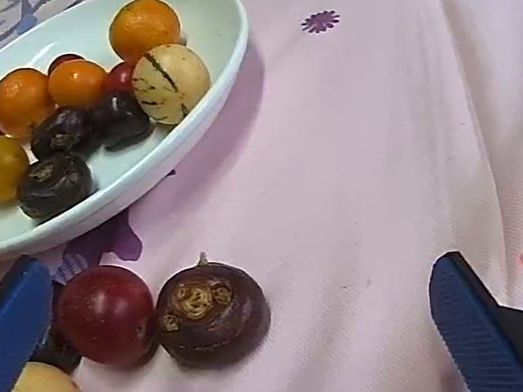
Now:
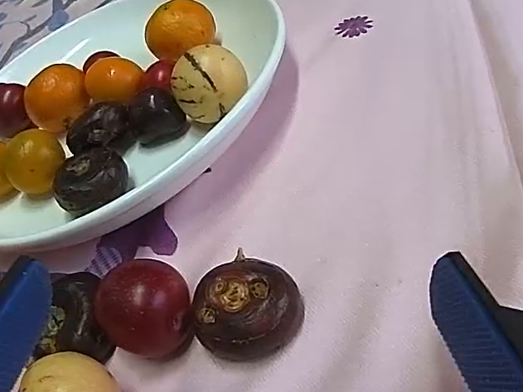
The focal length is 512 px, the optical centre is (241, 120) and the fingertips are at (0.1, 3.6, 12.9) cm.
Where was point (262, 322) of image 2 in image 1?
[225, 329]
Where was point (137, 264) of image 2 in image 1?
[98, 272]
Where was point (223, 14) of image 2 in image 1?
[187, 13]
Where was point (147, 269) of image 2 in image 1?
[107, 277]
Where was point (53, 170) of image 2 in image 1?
[17, 177]
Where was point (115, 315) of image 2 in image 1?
[76, 324]
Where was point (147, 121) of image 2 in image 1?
[110, 124]
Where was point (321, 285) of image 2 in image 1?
[286, 289]
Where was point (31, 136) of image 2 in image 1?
out of view
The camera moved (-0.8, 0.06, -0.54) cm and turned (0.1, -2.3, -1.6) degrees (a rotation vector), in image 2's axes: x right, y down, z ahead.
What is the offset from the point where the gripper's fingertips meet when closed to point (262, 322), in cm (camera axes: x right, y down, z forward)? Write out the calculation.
In image 1: (225, 329)
Lens distortion: too large to triangulate
Depth by eye: about 17.2 cm
Right of the camera: about 0.7 cm
Down from the camera: about 7.2 cm
From the fingertips = (right, down, depth) - fingertips = (0.7, 7.2, 17.2) - (0.1, 3.6, 12.9) = (0.6, 3.6, 4.3) cm
If I closed now, would that point be between the fingertips? no
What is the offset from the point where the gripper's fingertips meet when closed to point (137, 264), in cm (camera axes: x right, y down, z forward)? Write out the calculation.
In image 1: (98, 272)
Lens distortion: too large to triangulate
Depth by eye: about 19.1 cm
Right of the camera: about -4.1 cm
Down from the camera: about 5.6 cm
From the fingertips = (right, down, depth) - fingertips = (-4.1, 5.6, 19.1) - (0.1, 3.6, 12.9) = (-4.2, 2.0, 6.2) cm
If I closed now, would that point be between the fingertips? no
